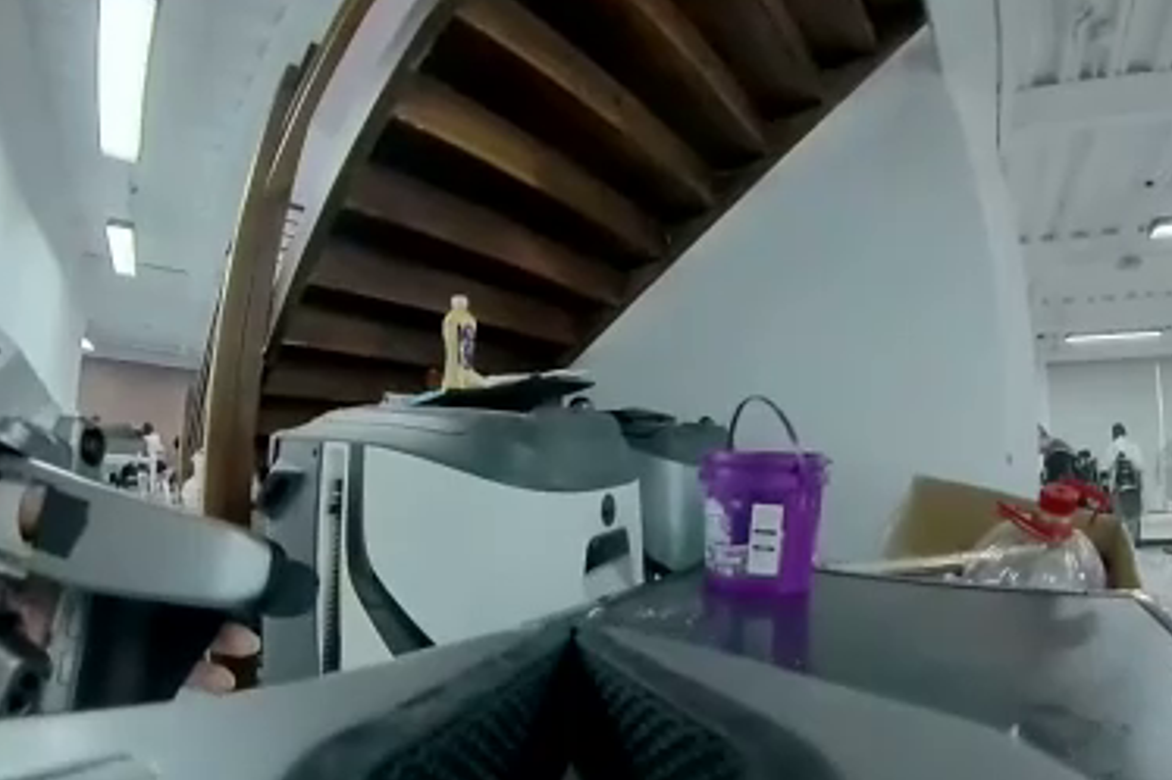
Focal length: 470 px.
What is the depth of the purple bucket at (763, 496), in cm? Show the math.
Real span ≈ 14.1 cm
Edges: (706, 496), (822, 496)
Span in pixels = 822 − 706 = 116 px
Distance from the camera = focal length × real span ÷ span in pixels = 470 × 14.1 ÷ 116 = 57.1 cm
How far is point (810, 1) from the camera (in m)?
1.15
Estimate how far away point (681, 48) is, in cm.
110.9
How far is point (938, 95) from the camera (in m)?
1.26
